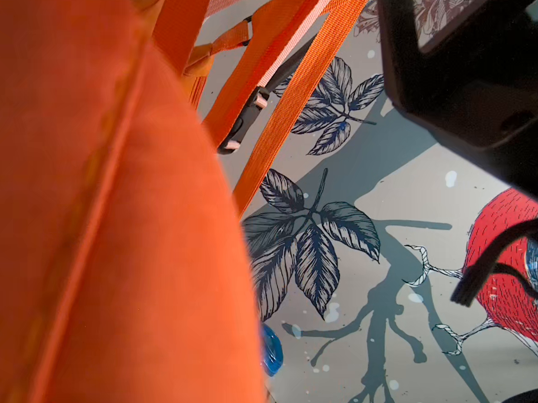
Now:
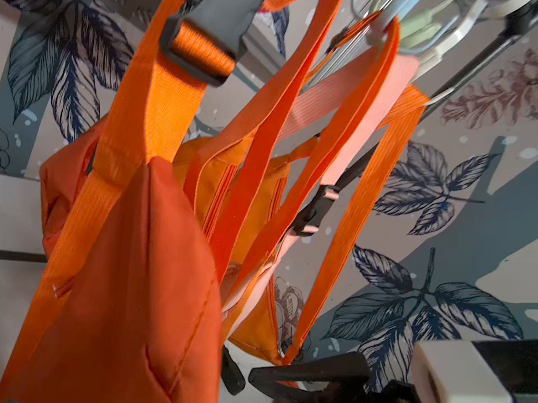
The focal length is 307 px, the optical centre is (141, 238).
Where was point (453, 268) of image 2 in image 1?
[339, 188]
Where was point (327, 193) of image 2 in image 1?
[258, 97]
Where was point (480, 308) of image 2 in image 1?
[354, 225]
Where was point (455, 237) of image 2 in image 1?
[346, 158]
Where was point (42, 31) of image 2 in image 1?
out of view
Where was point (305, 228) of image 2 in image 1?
[229, 144]
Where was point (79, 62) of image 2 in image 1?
out of view
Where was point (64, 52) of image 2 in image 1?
out of view
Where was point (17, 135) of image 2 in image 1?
out of view
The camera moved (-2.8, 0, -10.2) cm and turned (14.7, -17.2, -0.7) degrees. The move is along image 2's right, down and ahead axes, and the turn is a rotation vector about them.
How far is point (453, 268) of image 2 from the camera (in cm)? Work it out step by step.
Same point in image 1: (339, 188)
Lens distortion: small
Without the rotation = (339, 188) rotated by (-14.7, 17.2, 0.7) degrees = (504, 269)
Shift in x = 504 - 453 = 51 px
Pixels from centre = 504 - 141 = 363 px
Depth = (focal length · move right - pixels from centre · move ahead) / shift = (307 · (-2.8) - 363 · (-10.2)) / 51 = (-859.6 - (-3702.6)) / 51 = 2843 / 51 = 55.7 cm
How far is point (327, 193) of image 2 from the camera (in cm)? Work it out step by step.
Same point in image 1: (258, 97)
Lens distortion: small, but non-square pixels can throw off triangulation
Depth ≈ 36.1 cm
